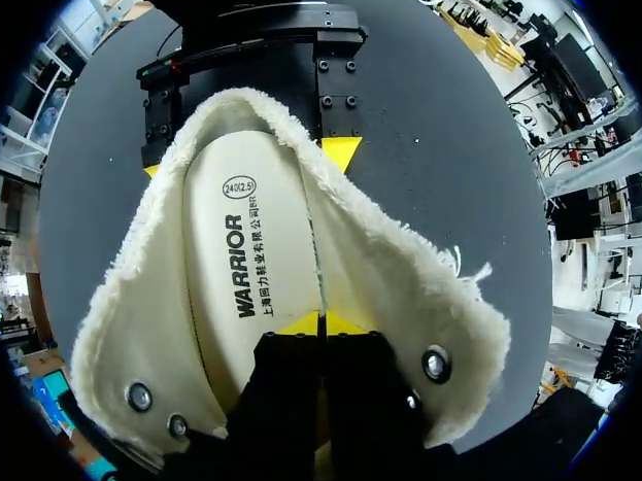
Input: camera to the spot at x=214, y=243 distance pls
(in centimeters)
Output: 9.7 cm
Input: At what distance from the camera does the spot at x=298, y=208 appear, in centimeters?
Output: 10.2 cm
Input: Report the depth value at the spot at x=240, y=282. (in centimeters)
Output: 9.8 cm
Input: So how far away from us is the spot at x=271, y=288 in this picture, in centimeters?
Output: 10.0 cm
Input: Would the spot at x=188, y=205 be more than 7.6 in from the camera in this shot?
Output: No
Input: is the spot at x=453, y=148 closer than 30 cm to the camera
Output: Yes
